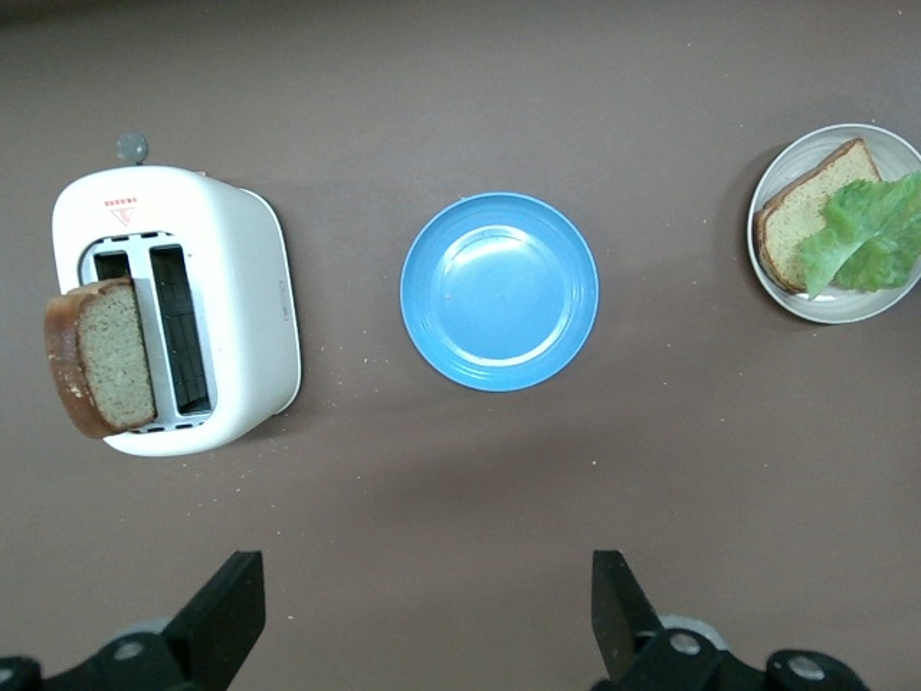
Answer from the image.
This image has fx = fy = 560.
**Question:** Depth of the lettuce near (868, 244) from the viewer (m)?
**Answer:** Depth: 0.541 meters.

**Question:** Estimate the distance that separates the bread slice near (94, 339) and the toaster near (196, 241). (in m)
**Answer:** 0.099 meters or so.

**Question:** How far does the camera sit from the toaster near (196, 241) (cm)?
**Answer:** It's about 41.2 centimeters away.

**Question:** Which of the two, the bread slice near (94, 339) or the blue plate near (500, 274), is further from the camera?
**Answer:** The blue plate lies farther out.

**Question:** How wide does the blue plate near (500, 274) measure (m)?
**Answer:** 0.196 meters or so.

